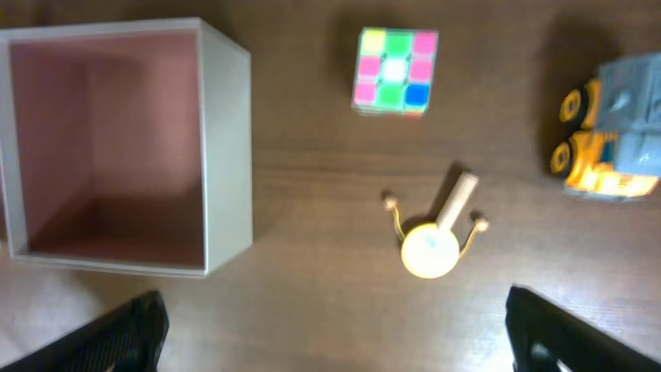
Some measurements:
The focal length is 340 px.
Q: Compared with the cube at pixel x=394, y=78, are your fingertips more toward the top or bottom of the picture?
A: bottom
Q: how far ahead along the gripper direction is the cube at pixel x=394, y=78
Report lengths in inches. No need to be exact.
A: 8 in
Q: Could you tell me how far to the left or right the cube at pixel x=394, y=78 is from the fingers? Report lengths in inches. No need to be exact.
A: right: 2 in
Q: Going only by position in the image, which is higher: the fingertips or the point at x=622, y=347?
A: the fingertips
